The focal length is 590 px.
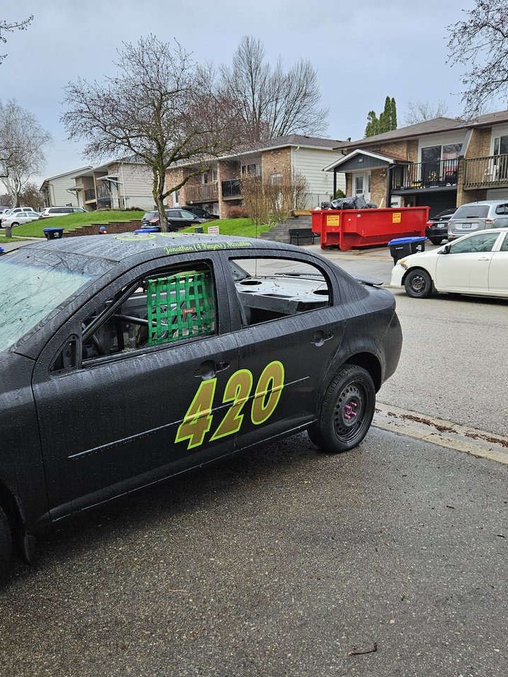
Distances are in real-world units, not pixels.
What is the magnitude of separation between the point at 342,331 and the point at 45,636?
2688mm

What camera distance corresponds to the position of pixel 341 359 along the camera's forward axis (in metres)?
4.23

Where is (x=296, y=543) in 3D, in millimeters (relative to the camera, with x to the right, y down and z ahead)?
(235, 1143, 3214)

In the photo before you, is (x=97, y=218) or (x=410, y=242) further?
(x=97, y=218)

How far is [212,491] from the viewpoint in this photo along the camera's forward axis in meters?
3.85

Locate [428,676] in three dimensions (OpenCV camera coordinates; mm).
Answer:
(696, 1347, 2270)

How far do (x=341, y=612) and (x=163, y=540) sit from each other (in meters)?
1.09

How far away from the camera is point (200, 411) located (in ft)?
10.9

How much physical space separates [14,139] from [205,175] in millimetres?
31619

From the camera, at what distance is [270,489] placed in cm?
388

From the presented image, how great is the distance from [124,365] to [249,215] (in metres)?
30.7

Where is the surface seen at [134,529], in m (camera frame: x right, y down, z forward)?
(-0.69, 1.11, 3.36)

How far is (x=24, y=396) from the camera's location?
265 centimetres

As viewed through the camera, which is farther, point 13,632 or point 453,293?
point 453,293

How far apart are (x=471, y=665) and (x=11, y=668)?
187 cm

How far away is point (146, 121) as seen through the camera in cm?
2841

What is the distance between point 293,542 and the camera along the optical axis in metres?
3.23

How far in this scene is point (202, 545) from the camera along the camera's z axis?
10.5ft

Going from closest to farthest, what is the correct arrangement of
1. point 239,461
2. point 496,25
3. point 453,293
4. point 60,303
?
1. point 60,303
2. point 239,461
3. point 453,293
4. point 496,25

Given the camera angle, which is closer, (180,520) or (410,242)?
(180,520)

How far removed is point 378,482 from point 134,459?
70.7 inches

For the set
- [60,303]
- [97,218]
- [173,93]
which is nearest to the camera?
[60,303]

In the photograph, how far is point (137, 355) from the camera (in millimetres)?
3121
